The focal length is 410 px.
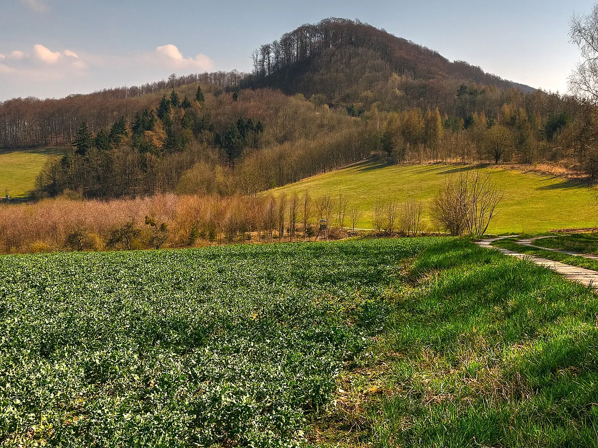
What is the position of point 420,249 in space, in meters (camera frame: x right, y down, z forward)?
(7.69, 1.59, 24.87)

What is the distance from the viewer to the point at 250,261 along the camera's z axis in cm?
2543

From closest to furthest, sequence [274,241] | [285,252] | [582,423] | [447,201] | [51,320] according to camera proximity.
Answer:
[582,423], [51,320], [285,252], [447,201], [274,241]

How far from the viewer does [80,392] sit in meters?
7.44

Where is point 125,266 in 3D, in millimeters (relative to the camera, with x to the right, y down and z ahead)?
(-10034, 2476, 25222)

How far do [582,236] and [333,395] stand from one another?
101 ft

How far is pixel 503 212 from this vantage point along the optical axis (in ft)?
206

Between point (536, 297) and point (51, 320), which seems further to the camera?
point (51, 320)

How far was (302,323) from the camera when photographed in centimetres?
1108

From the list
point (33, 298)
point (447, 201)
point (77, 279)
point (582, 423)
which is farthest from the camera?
point (447, 201)

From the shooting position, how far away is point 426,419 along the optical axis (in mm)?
4811

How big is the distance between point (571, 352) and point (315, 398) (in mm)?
3724

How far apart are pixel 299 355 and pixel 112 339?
5.75 metres

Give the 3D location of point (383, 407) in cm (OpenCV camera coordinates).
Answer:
(116, 247, 547)

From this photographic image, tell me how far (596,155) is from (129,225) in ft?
170

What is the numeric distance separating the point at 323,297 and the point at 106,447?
9.34m

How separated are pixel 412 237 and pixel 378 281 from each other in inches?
1019

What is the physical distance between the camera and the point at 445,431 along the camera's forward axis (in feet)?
14.5

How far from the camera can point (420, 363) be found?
22.3 feet

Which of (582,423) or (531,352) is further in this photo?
(531,352)

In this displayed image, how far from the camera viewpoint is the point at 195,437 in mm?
5456

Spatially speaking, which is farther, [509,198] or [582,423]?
[509,198]

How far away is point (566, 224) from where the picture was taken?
5331 centimetres
